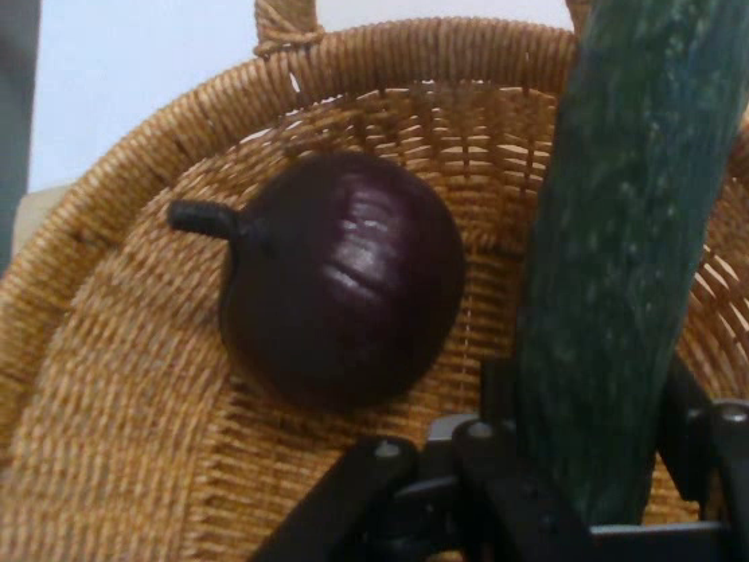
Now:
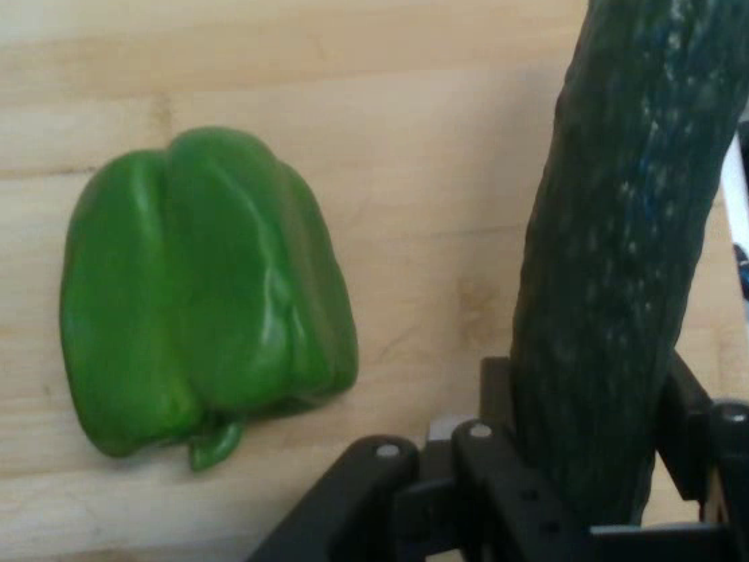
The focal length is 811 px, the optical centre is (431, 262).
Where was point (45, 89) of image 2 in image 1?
out of view
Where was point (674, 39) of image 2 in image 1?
moved
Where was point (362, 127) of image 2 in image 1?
out of view
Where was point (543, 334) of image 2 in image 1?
moved
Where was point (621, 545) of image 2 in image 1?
on the gripper
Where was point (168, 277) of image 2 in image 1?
out of view
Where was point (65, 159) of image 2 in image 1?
out of view
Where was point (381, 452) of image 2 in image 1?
on the gripper
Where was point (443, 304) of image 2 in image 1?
out of view
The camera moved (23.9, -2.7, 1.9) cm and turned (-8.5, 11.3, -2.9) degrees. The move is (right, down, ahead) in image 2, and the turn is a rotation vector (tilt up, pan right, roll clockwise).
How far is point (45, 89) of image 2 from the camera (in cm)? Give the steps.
Same point in image 1: out of view, so can't triangulate
Depth by eye ≈ 27.7 cm
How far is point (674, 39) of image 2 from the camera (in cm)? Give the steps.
Same point in image 1: it moved, so can't triangulate
Depth by eye ≈ 14.0 cm
